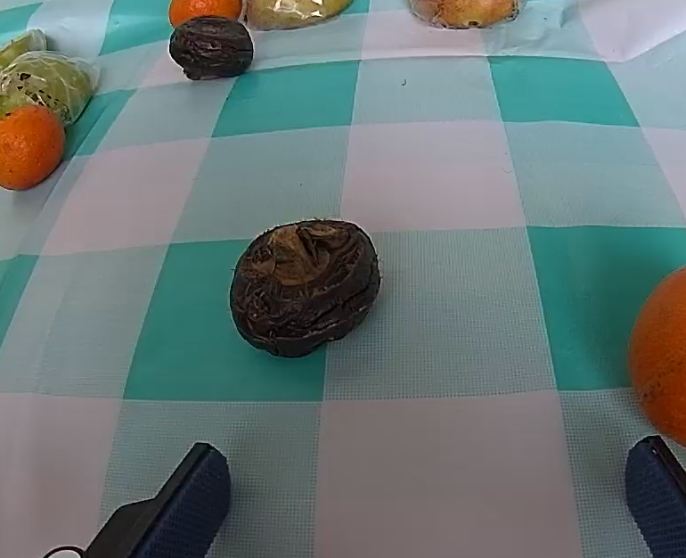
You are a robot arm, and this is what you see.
From the viewpoint of this photo, the surface at (x=600, y=61) is 22 cm away.
In this image, the depth of the surface at (x=108, y=541) is roughly 8 cm.
The distance between the lens and the surface at (x=86, y=203) is 20 cm.
In camera coordinates, the surface at (x=551, y=67) has a depth of 22 cm.
Straight-line distance, the surface at (x=86, y=203) to the surface at (x=108, y=541): 15 cm.
A straight line from the surface at (x=600, y=61) to the surface at (x=116, y=505) would be 26 cm long.
